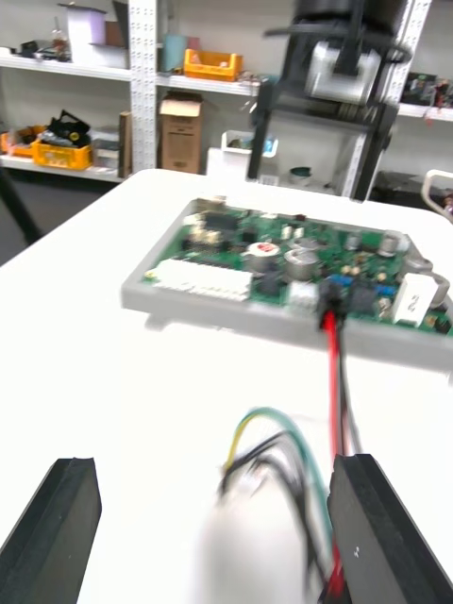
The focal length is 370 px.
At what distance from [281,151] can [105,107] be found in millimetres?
1230

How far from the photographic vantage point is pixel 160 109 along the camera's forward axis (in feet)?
7.114

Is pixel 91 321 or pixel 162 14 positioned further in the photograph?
pixel 162 14

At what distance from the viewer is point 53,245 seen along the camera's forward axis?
542 millimetres

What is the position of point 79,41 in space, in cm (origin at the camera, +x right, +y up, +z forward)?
(-84.3, 152.3, 215.1)

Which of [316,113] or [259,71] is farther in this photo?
[259,71]

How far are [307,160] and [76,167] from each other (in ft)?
5.022

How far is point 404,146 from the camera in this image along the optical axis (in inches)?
96.28

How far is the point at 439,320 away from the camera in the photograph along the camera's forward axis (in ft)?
0.652

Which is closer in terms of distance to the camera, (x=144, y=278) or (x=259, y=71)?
(x=144, y=278)

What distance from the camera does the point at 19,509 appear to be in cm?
24.2

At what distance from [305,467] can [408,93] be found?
2383 mm

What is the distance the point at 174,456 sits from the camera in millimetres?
286

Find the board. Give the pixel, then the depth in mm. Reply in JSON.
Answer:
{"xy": [274, 256], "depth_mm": 222}

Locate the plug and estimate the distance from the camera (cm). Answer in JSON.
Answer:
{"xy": [330, 300], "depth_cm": 19.6}

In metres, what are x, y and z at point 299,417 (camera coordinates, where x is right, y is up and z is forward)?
(0.068, -0.104, 0.329)

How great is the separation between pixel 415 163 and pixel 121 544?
2862 millimetres

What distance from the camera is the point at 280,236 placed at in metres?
0.268

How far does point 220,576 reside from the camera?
0.734 ft
